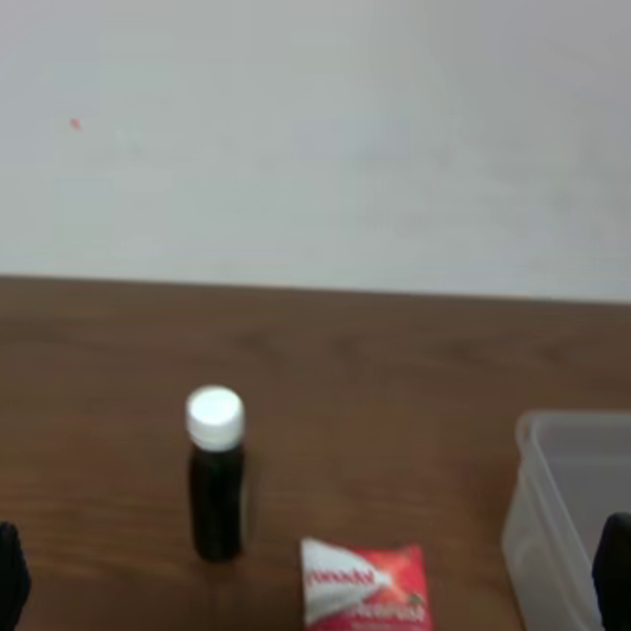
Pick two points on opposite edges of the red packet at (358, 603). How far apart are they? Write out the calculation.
Real size ≈ 6.7 cm
Opposite edges: (303, 603), (429, 603)
Size in the image = 429 − 303 = 126 px
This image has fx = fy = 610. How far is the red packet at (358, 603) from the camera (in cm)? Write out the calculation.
Distance from the camera = focal length × real size / size in the image = 610 × 6.7 / 126 = 32.4 cm
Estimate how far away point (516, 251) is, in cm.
62.1
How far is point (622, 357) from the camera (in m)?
0.57
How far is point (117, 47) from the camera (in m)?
0.51
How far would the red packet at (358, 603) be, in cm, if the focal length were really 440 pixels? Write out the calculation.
Distance from the camera = focal length × real size / size in the image = 440 × 6.7 / 126 = 23.4 cm
